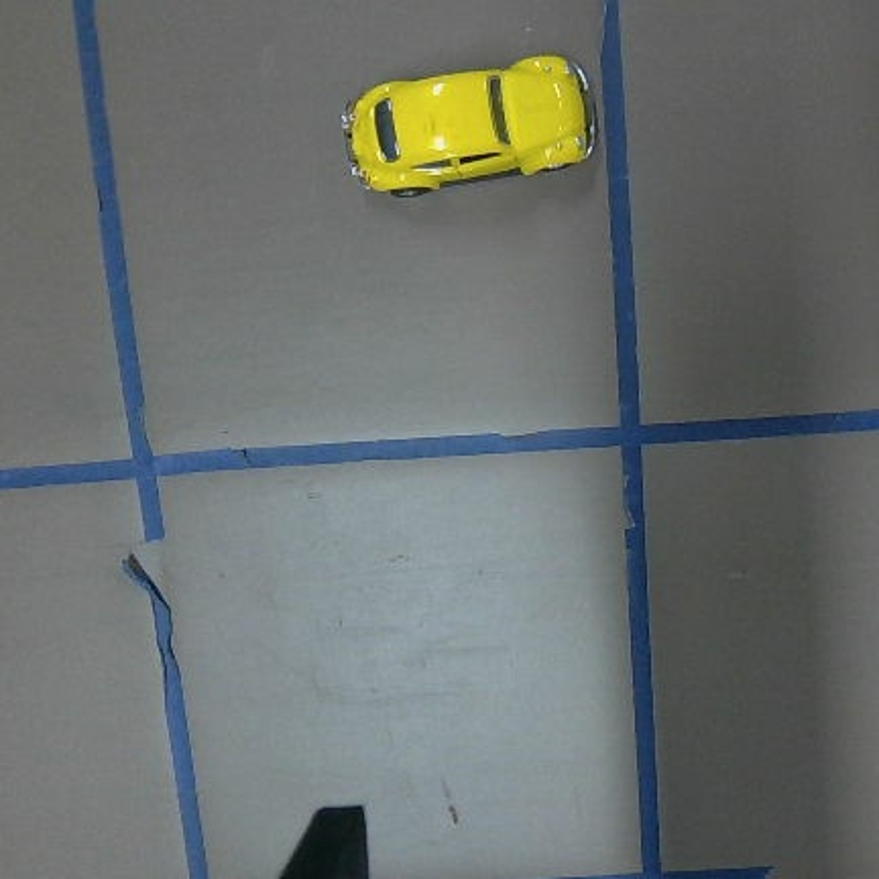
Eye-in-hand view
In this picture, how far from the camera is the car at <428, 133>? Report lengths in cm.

The camera sees the car at <428, 133> at a depth of 41.1 cm.

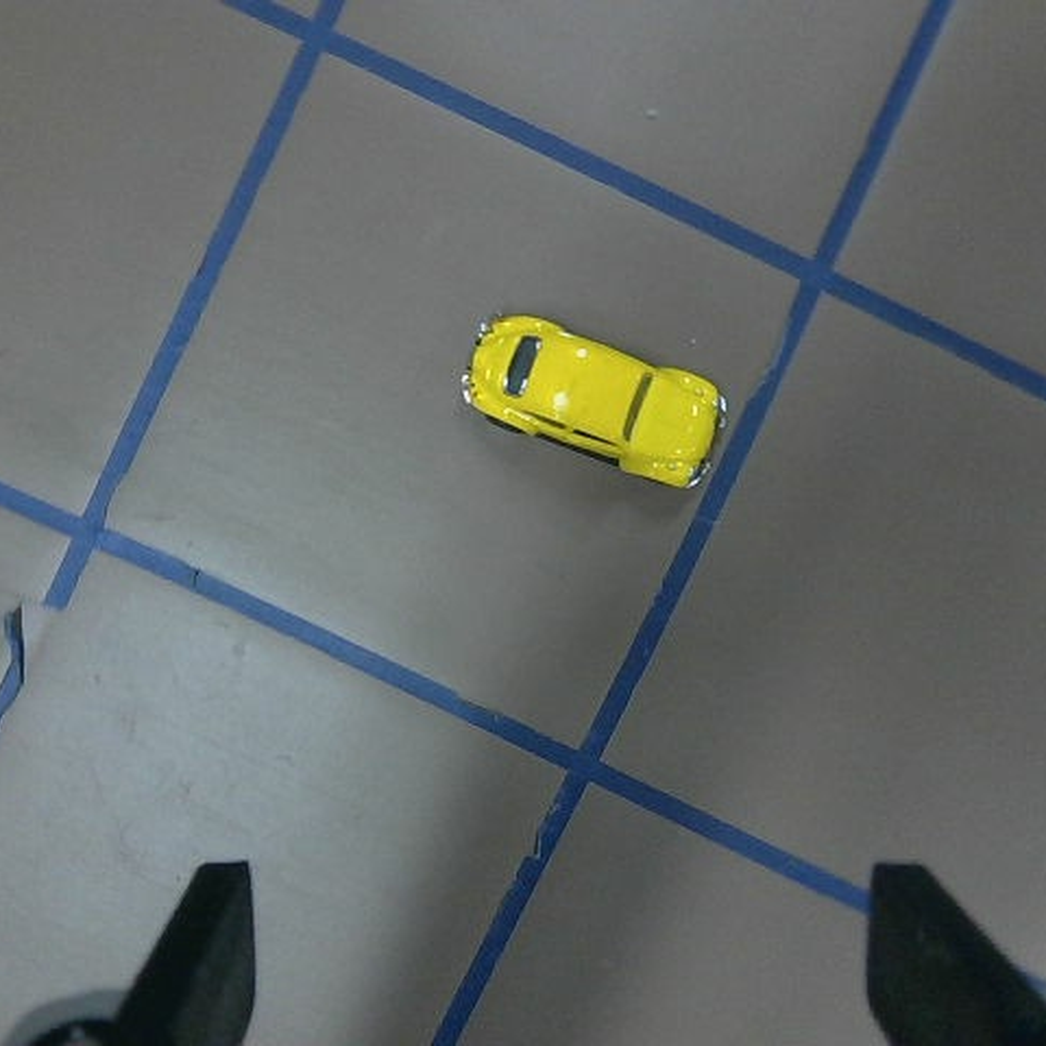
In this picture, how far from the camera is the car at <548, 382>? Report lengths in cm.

The camera sees the car at <548, 382> at a depth of 41.0 cm.

